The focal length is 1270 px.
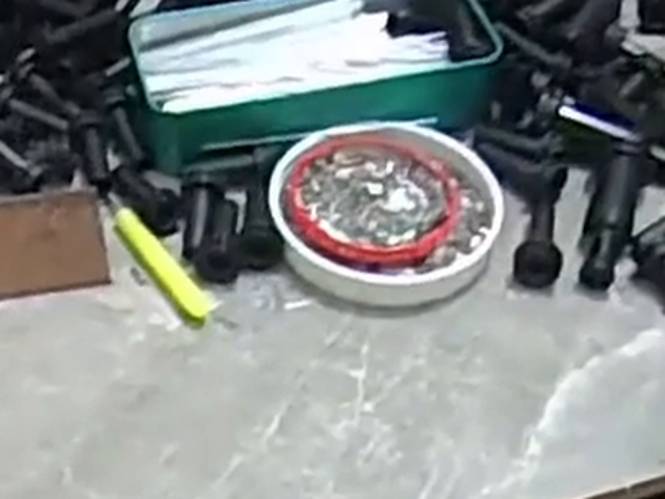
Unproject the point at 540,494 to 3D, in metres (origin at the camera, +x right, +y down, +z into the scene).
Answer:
(0.069, 0.082, 0.437)

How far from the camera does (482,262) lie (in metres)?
0.500

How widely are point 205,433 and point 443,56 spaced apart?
212 mm

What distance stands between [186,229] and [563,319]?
149mm

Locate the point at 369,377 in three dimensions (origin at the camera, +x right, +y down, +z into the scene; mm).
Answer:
(13, 46, 465)

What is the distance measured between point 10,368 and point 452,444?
16.0cm

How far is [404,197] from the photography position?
52.4 centimetres

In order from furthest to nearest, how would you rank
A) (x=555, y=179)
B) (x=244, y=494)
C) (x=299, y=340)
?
(x=555, y=179)
(x=299, y=340)
(x=244, y=494)

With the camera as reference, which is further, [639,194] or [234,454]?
[639,194]

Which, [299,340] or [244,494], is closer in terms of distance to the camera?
[244,494]

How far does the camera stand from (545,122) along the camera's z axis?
0.547 m

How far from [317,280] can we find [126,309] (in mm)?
75

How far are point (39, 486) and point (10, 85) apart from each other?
0.203m

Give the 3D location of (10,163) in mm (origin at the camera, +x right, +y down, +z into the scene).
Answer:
(-130, -35, 506)

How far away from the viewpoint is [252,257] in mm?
501

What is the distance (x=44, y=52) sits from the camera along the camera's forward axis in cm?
55.5

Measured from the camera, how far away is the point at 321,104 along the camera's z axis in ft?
1.765

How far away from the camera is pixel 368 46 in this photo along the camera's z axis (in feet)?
1.853

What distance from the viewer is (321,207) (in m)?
0.512

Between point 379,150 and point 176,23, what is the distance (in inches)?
4.25

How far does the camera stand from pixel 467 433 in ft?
1.480

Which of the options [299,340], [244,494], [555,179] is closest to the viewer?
[244,494]

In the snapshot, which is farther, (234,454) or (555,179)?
(555,179)
